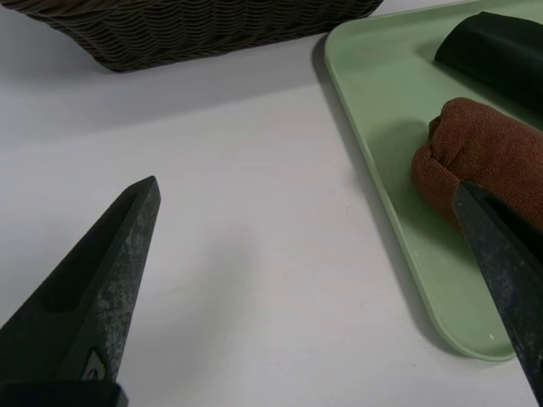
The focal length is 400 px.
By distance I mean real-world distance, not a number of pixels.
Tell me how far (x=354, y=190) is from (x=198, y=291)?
12.3 centimetres

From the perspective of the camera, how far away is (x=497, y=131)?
215 millimetres

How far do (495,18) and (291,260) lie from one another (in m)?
0.240

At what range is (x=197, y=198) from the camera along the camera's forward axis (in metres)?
0.269

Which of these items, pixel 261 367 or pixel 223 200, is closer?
pixel 261 367

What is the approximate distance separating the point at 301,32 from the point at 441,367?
26.2cm

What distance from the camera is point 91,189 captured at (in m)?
0.270

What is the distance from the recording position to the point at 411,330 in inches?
9.37

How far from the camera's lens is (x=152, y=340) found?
0.233 metres

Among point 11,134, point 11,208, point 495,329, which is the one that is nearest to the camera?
point 495,329

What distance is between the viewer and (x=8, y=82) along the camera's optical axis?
1.000 feet

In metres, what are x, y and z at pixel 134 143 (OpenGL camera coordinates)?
(-0.098, 0.043, -0.285)

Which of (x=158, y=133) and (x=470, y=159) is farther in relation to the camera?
(x=158, y=133)

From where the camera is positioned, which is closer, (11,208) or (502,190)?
(502,190)

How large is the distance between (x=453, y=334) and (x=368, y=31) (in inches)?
9.43

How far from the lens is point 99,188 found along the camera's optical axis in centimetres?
27.1

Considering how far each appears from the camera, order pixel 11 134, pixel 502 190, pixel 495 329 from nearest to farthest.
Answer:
pixel 502 190 < pixel 495 329 < pixel 11 134

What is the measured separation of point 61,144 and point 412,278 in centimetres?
25.8

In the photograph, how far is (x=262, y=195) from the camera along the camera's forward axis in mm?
271

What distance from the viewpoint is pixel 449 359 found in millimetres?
232

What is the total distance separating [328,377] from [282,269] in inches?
2.69

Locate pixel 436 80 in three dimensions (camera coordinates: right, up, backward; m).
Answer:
(0.130, 0.097, -0.311)

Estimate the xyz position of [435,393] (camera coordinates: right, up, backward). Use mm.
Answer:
(94, -109, -224)
